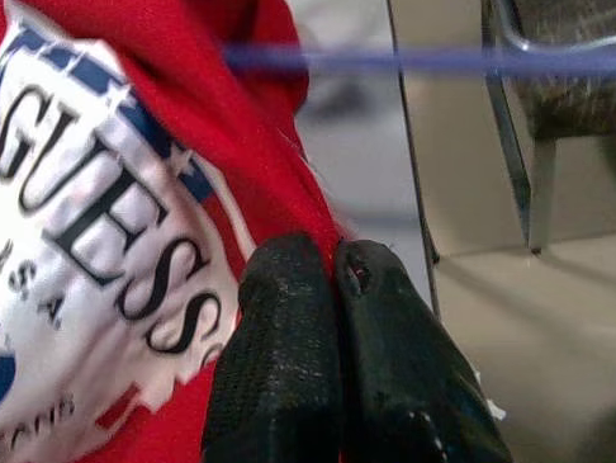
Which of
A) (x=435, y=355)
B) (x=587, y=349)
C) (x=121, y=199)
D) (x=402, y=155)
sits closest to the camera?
(x=435, y=355)

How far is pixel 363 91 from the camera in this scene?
27.4cm

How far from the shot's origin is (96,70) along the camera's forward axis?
6.52 inches

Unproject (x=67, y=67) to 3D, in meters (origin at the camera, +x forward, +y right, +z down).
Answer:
(0.171, -0.083, -0.056)

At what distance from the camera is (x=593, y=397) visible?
31.65 inches

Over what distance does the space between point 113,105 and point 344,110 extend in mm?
141

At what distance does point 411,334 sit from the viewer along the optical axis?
0.213 feet

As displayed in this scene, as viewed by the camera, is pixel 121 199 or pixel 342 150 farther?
pixel 342 150

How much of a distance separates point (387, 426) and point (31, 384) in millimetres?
139

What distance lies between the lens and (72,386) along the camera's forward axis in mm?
164

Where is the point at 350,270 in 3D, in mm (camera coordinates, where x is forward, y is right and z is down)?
(78, 6, 6)

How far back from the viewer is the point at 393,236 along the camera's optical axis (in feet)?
0.74

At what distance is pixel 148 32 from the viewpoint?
15.1cm

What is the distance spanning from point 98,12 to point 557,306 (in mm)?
868

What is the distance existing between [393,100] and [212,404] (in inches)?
8.88

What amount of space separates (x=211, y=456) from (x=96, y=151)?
0.13 metres

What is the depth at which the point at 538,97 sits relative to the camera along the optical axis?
0.61 meters

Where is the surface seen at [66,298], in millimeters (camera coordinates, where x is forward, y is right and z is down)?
(157, -76, 21)

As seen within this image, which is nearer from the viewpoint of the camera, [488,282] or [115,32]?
[115,32]

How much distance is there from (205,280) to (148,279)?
23 mm

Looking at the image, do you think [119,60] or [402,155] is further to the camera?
[402,155]

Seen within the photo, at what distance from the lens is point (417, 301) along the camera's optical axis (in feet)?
0.24

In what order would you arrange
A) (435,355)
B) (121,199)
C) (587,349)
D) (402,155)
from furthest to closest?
1. (587,349)
2. (402,155)
3. (121,199)
4. (435,355)
